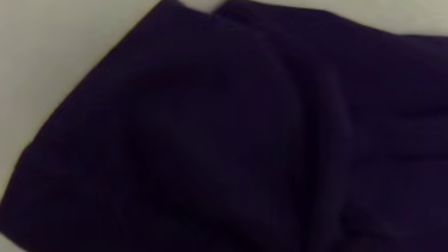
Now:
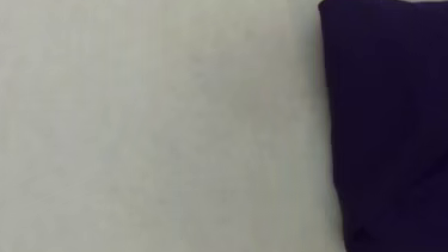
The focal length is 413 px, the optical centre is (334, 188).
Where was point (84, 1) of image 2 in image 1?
out of view
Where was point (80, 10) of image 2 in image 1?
out of view
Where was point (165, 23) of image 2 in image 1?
out of view
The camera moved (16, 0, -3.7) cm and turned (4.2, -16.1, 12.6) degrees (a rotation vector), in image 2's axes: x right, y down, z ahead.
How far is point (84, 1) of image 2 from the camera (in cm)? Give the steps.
Match in image 1: out of view, so can't triangulate
Depth by eye ≈ 22.0 cm
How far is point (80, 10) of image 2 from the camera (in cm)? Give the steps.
Match in image 1: out of view, so can't triangulate
Depth by eye ≈ 22.0 cm
